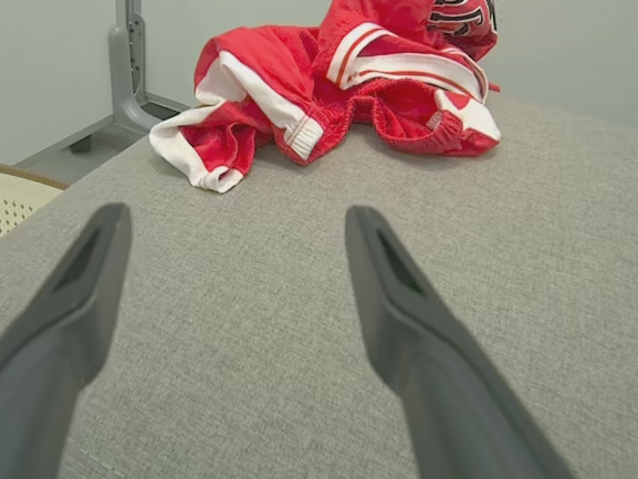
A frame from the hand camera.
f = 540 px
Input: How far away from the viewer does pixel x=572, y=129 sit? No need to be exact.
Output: Depth: 48 cm.
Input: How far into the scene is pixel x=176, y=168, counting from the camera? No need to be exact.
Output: 35 cm or so.
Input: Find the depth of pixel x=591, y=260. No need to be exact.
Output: Looks like 33 cm.
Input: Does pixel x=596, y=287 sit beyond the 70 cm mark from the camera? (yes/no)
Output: No.
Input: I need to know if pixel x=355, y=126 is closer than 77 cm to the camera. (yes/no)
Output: Yes.
